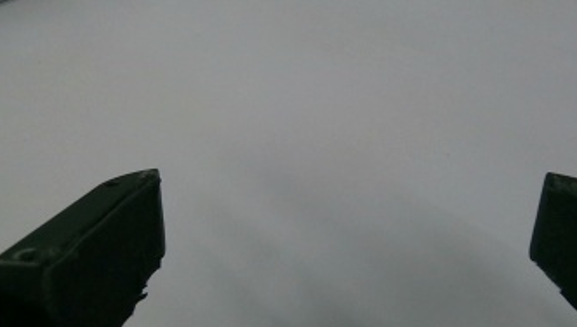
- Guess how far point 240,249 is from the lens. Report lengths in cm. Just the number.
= 16
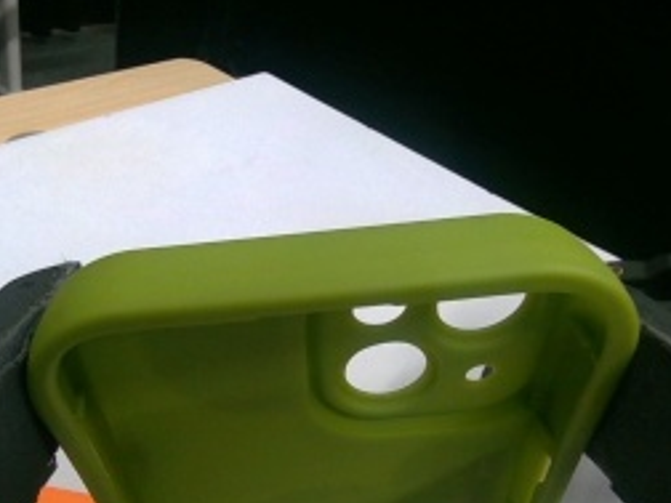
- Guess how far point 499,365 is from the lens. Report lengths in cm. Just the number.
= 8
